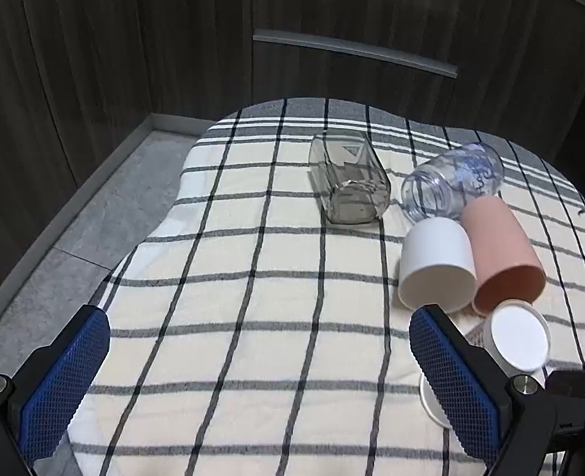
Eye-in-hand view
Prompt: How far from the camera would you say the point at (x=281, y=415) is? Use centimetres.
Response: 24.2

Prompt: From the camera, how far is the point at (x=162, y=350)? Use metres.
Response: 0.264

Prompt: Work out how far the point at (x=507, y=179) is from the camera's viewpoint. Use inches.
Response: 17.7

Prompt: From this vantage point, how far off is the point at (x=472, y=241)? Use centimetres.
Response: 31.2

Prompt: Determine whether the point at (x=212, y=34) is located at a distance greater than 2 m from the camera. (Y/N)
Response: N

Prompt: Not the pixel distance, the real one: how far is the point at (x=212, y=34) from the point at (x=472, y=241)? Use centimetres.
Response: 96.0

